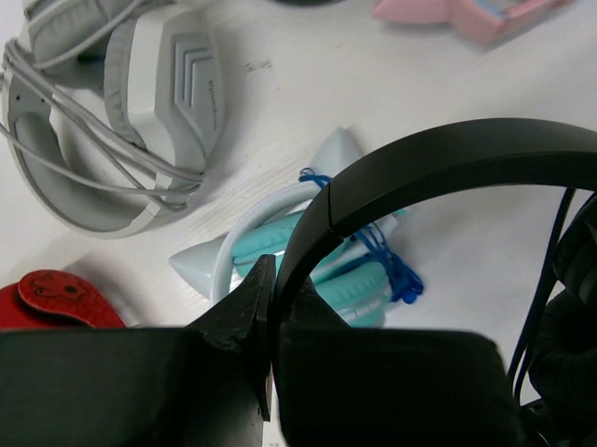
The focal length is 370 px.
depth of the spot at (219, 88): 28 cm
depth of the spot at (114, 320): 32 cm
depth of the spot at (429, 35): 28 cm
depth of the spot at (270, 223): 25 cm
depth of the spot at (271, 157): 31 cm
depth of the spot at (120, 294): 35 cm
